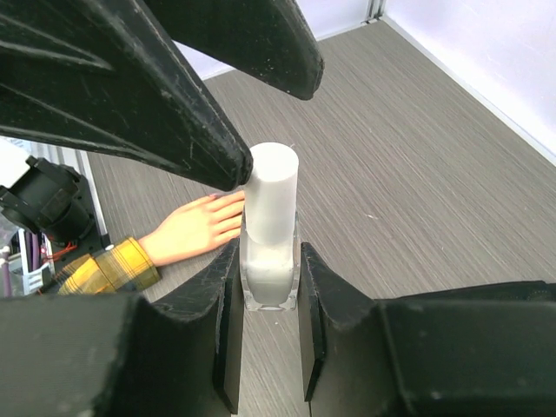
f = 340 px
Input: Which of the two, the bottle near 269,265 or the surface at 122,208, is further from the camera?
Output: surface at 122,208
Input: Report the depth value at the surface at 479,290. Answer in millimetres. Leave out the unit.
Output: 454
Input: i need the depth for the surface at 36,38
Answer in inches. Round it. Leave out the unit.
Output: 3
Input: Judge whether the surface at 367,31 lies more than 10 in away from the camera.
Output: Yes
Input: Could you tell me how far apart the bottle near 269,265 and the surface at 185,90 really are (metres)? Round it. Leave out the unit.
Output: 0.06
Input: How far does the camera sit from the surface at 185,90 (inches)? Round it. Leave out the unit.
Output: 3
